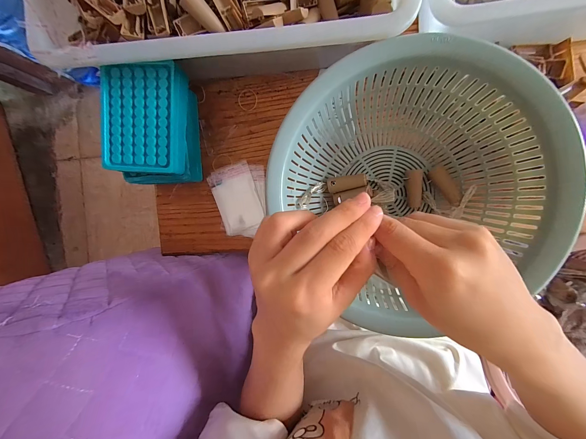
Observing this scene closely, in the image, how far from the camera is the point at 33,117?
953 millimetres

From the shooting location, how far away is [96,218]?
98.9cm

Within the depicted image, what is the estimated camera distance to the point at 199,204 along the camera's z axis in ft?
1.299

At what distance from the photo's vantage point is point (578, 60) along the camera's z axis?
30.7cm

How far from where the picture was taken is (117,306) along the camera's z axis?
217 millimetres

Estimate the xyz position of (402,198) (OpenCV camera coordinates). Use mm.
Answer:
(153, -29, 344)

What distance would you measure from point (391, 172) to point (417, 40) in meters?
0.153

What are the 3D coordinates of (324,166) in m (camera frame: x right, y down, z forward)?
(0.043, -0.073, 0.340)

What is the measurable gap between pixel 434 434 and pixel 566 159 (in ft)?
0.885

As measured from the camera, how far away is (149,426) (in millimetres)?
222

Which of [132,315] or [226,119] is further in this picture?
[226,119]

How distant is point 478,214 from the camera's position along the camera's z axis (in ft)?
1.006

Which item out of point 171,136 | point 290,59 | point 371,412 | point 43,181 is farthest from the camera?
point 43,181

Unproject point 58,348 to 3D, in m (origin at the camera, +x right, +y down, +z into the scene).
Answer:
(-0.163, 0.090, 0.172)

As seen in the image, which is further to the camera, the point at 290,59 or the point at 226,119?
the point at 226,119

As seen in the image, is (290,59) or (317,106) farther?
(290,59)

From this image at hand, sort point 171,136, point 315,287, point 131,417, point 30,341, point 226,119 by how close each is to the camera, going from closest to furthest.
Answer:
point 315,287 < point 30,341 < point 131,417 < point 171,136 < point 226,119

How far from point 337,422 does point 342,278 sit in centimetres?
17.0

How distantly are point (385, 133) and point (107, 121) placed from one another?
0.355 meters

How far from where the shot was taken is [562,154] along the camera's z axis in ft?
0.735

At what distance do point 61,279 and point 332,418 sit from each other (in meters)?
0.333

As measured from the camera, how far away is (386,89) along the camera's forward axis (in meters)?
0.284

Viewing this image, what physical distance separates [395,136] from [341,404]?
0.331 m
